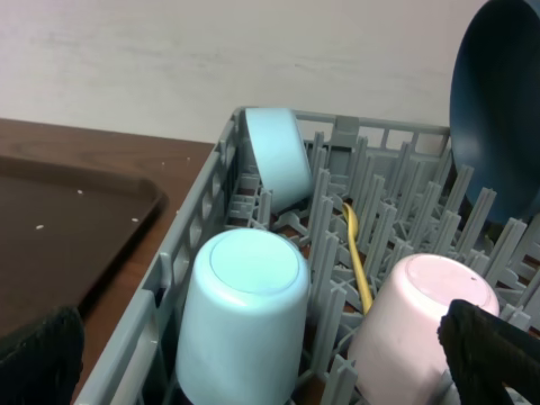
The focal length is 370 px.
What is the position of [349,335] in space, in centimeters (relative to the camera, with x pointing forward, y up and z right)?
(27.6, -10.0, 5.9)

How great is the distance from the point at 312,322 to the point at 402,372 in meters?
0.104

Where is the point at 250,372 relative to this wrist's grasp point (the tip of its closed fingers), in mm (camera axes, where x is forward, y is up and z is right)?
(81, -48, -6)

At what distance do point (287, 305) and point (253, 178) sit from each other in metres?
0.338

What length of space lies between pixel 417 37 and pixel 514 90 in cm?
19.2

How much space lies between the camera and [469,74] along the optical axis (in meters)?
0.412

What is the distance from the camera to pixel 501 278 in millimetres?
365

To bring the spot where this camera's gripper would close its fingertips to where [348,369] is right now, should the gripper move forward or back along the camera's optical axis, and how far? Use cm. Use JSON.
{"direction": "forward", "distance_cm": 7.8}

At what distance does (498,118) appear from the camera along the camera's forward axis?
0.398 metres

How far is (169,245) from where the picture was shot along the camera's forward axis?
226mm

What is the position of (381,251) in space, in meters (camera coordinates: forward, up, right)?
(0.335, -0.044, 0.101)

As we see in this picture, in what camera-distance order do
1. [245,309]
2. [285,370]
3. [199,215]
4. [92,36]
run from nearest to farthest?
[245,309] → [285,370] → [199,215] → [92,36]

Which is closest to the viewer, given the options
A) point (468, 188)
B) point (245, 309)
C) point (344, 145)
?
point (245, 309)

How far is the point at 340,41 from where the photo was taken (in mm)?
529

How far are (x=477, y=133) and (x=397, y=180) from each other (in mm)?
109

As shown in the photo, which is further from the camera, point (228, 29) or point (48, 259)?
point (228, 29)

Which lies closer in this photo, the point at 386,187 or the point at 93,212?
the point at 93,212

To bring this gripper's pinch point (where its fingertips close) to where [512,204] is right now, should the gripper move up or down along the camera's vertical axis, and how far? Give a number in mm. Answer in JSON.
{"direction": "up", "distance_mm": 33}

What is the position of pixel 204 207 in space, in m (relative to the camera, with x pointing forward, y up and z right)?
(0.316, -0.004, -0.057)

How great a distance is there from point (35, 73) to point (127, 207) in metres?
0.361

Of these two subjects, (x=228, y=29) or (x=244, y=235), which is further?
(x=228, y=29)

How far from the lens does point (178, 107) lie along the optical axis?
60.1cm

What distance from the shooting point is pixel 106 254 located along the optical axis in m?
0.357

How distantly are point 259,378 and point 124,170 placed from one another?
416 mm

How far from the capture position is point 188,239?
26.1 centimetres

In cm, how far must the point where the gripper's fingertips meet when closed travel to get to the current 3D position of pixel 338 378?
10.1

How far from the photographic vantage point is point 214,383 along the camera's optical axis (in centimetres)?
18.1
